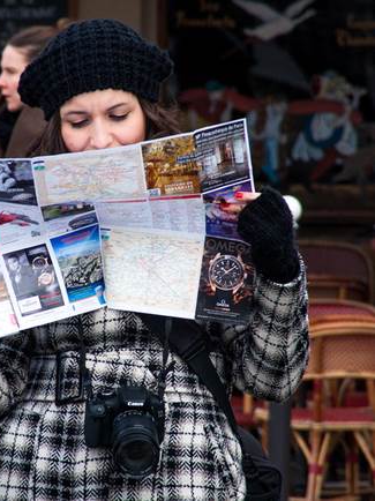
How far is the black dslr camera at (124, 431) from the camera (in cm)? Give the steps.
Opposite edges: (131, 385), (131, 478)
Real size: about 17.6 cm
Size in pixels = 478 - 385 = 93 px
Focal length: about 2290 px
Distance = focal length * real size / size in pixels = 2290 * 17.6 / 93 = 433.4 cm
